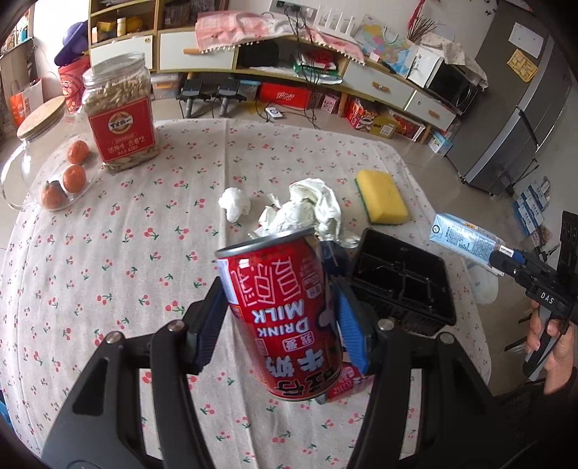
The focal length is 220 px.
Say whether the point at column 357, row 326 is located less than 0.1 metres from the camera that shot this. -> Yep
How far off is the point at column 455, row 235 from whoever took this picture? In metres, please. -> 0.207 metres
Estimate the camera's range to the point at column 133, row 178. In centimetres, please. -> 24.4 centimetres
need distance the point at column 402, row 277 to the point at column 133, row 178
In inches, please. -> 13.3 inches
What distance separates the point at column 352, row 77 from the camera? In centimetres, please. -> 91.3 centimetres
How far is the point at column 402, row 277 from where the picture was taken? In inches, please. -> 7.5 inches
